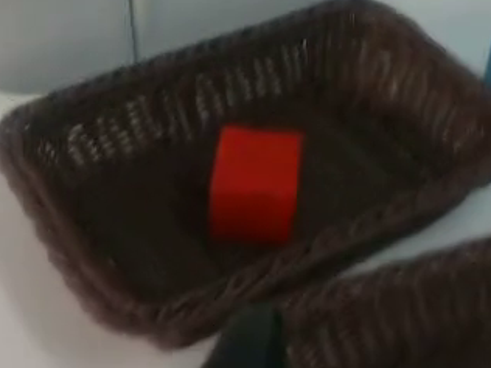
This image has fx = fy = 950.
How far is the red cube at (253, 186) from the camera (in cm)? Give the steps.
Actual size ≈ 6.5 cm
Edges: (248, 240), (259, 131)
Size in the image = √((259 − 248)² + (240 − 131)²) = 110 px
Depth = focal length × actual size ÷ size in the image = 950 × 6.5 ÷ 110 = 56.1 cm
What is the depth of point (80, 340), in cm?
53.3
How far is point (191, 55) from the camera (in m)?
0.62
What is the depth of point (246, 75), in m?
0.64
